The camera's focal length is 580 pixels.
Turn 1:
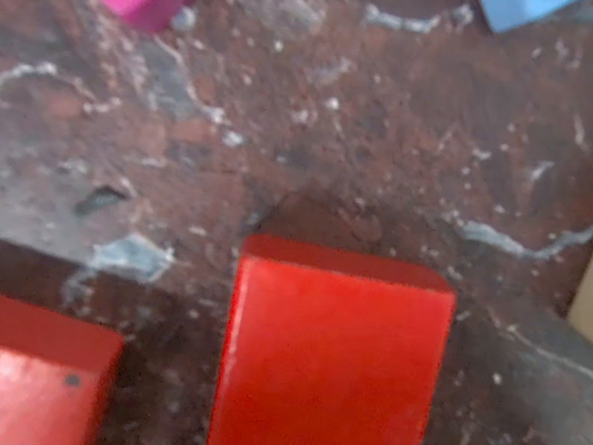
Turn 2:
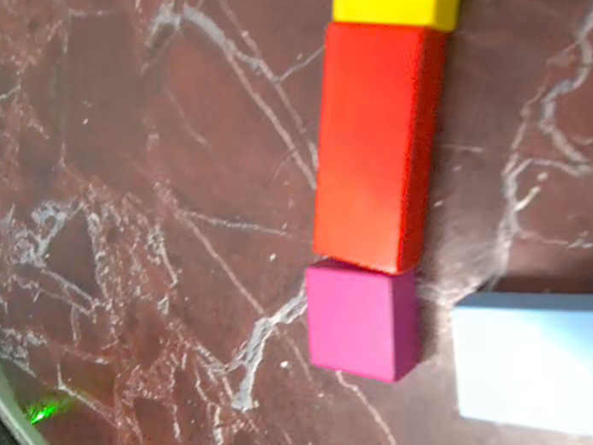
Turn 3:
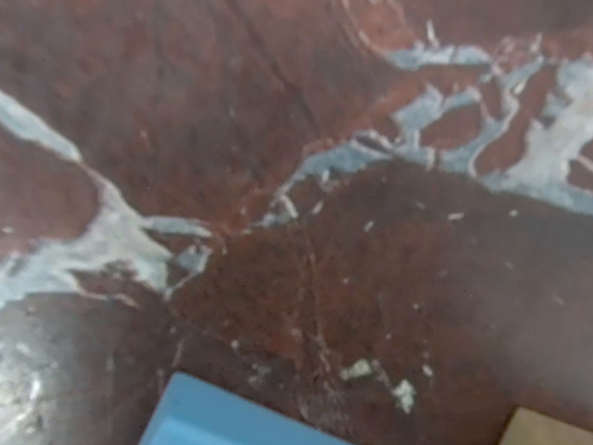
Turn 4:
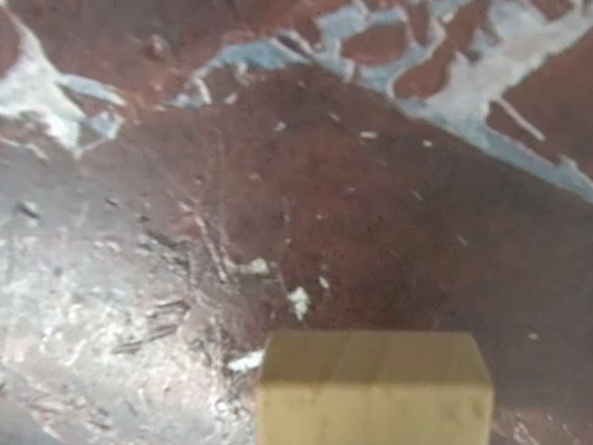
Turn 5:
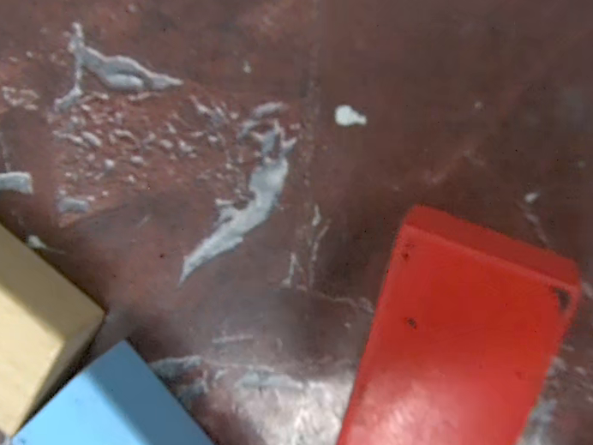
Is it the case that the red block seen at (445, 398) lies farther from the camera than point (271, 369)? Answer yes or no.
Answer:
No.
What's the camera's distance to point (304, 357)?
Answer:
About 11.9 centimetres from the camera.
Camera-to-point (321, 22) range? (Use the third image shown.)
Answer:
About 8.7 centimetres from the camera.
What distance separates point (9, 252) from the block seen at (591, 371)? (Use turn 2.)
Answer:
About 29.3 centimetres apart.
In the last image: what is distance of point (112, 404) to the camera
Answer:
It's 12.0 centimetres away.
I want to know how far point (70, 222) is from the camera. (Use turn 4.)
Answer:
Close to 10.4 centimetres.
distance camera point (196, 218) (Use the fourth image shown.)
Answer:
10.3 centimetres or so.
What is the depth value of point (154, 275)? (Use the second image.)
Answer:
Roughly 24.6 centimetres from the viewpoint.
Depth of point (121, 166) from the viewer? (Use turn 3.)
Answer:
It's roughly 8.9 centimetres from the lens.
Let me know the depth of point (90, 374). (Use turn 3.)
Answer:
Estimated at 9.6 centimetres.
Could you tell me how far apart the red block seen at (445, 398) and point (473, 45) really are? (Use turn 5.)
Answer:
Just about 5.5 centimetres.
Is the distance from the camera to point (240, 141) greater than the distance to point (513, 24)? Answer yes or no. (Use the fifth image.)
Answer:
Yes.
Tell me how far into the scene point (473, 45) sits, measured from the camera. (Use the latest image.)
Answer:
About 9.4 centimetres from the camera.
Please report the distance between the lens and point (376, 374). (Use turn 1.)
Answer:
About 7.7 centimetres.
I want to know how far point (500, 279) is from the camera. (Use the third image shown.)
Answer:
9.7 centimetres.
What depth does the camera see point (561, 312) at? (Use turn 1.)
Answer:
About 9.3 centimetres.
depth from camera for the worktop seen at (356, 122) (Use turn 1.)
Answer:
About 8.7 centimetres from the camera.
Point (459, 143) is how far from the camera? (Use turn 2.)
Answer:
Approximately 15.3 centimetres.
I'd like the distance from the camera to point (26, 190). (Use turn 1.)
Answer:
Its depth is about 8.8 centimetres.
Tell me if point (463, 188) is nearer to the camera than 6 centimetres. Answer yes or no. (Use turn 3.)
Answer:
No.
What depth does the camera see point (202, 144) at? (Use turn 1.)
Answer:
Point (202, 144) sits about 8.7 centimetres away.
